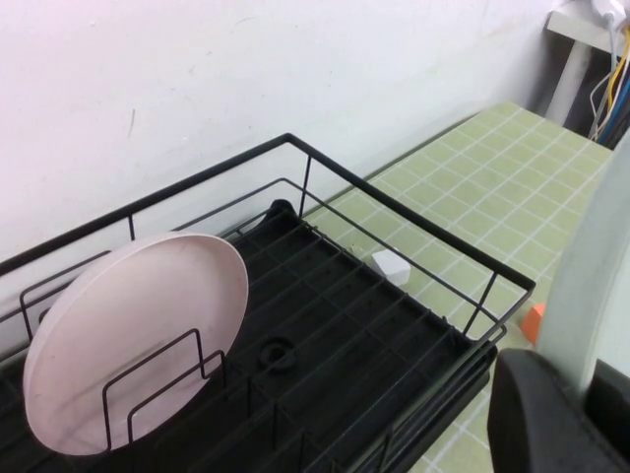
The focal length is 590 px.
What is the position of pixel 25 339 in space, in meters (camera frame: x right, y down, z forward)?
(-0.273, 0.091, 0.573)

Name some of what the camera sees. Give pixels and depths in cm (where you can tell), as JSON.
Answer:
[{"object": "rack", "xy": [394, 325], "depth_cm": 63.6}, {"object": "orange block", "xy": [533, 322]}, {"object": "pale pink plate", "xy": [129, 335], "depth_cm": 44.8}]

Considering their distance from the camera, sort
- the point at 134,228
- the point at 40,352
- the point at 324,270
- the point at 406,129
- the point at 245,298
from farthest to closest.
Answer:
1. the point at 406,129
2. the point at 324,270
3. the point at 134,228
4. the point at 245,298
5. the point at 40,352

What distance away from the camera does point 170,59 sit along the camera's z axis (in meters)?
0.520

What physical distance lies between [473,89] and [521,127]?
111mm

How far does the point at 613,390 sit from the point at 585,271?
19mm

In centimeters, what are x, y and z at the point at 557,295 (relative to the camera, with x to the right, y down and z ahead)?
(4.2, 0.9, 10.2)

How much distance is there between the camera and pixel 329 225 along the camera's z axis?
794 millimetres

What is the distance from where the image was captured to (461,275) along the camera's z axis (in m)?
0.729

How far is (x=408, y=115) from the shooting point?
85.4 cm

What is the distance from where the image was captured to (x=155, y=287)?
1.457 feet

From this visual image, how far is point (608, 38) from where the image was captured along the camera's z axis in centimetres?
98.5

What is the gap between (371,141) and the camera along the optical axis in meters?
0.817

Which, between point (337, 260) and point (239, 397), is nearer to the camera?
point (239, 397)

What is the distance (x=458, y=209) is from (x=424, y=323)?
0.803 feet

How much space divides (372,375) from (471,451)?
0.366 ft

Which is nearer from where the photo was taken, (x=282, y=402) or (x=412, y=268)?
(x=282, y=402)

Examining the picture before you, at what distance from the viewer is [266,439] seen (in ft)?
1.721
